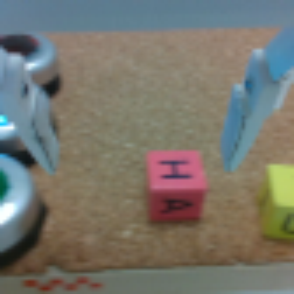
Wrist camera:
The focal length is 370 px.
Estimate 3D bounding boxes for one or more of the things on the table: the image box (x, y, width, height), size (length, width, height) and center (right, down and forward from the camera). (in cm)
- red letter cube: [147, 150, 59, 70]; [3.7, 3.3, 3.5]; [1.8, 2.7, 25.0] cm

